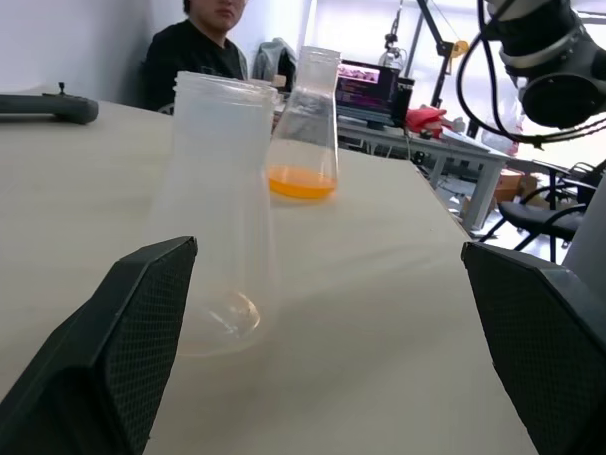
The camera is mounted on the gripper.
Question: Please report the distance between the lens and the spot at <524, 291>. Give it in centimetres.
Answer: approx. 7.6 centimetres

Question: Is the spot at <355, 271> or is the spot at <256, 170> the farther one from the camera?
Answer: the spot at <355, 271>

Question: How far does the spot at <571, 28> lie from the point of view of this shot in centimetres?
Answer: approx. 32.6 centimetres

